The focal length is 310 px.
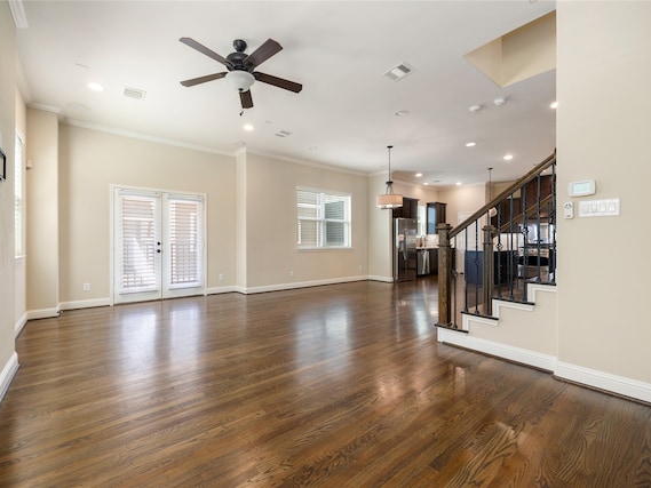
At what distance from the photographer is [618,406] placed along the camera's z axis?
2175mm

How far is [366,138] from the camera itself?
227 inches

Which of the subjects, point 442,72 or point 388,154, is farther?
point 388,154

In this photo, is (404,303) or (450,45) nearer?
(450,45)

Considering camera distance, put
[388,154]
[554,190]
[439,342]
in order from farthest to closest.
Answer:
[388,154] > [439,342] > [554,190]

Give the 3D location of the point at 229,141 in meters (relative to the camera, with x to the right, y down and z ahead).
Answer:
(-1.83, -1.95, 5.79)

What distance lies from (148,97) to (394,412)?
4.55 m

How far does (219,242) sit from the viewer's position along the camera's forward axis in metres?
6.35

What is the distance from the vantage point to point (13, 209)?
2.51 metres

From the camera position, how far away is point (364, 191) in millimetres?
8749

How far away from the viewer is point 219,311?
4.82 meters

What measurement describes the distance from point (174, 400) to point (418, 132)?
5166 mm

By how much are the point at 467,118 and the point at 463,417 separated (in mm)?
4302

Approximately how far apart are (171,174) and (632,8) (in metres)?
6.11

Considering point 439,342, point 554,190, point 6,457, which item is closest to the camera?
point 6,457

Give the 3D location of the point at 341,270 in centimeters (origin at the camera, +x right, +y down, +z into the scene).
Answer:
(40, 69, 821)

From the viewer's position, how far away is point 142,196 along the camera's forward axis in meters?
5.41

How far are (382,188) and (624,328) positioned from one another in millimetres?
6637

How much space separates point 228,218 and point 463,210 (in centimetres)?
783

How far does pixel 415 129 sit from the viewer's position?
17.3 feet

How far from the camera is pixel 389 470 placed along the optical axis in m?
1.51

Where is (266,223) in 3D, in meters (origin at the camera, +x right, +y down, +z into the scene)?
(-1.30, -0.45, 6.66)

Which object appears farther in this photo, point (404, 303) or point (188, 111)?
point (404, 303)
